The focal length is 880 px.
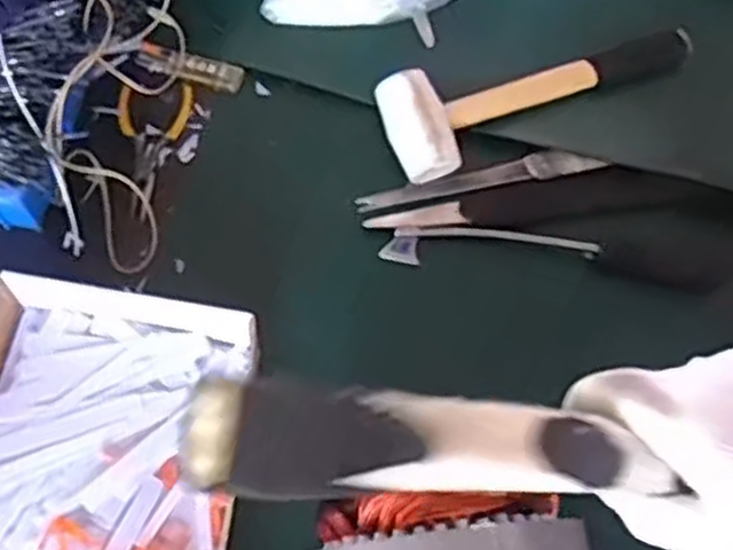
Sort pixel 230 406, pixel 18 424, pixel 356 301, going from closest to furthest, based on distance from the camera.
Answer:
1. pixel 230 406
2. pixel 18 424
3. pixel 356 301

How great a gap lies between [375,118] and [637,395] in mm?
371

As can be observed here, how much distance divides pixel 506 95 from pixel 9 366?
414mm

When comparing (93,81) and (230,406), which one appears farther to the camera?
(93,81)

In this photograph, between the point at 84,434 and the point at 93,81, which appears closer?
the point at 84,434

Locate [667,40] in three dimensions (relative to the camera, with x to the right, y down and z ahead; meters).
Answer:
(0.248, -0.195, 0.733)

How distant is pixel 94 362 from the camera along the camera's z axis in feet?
1.871

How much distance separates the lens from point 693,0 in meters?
0.788

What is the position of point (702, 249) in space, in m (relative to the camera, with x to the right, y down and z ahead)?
(0.257, -0.021, 0.693)

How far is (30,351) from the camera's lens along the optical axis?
566 millimetres

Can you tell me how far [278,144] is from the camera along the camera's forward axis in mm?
687

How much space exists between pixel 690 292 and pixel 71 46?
0.478 m

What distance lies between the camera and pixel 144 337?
58.3cm

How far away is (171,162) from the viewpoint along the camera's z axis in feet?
2.201

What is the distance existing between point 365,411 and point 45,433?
31.9 centimetres

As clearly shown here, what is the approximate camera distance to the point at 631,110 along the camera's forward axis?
2.322 feet

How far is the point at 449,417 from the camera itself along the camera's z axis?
322mm

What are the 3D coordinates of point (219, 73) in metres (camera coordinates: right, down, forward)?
(-0.118, -0.161, 0.688)

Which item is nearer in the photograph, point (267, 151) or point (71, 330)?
point (71, 330)

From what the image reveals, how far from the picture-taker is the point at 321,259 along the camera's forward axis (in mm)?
656

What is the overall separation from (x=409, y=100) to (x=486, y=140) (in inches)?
2.94

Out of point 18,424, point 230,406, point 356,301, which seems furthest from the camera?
point 356,301

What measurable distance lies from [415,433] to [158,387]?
0.974ft
